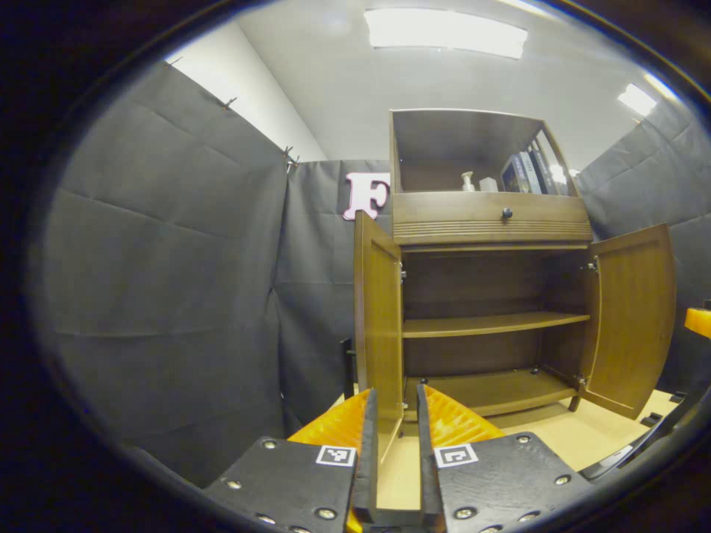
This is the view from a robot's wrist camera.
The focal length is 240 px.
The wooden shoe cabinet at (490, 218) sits 52.1 centimetres from the camera.
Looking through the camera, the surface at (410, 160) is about 96.2 centimetres away.
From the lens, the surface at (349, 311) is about 112.0 centimetres away.
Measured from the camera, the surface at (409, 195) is 58.6 centimetres away.
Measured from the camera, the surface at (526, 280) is 75.3 centimetres away.
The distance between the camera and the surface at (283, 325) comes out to 108.1 centimetres.
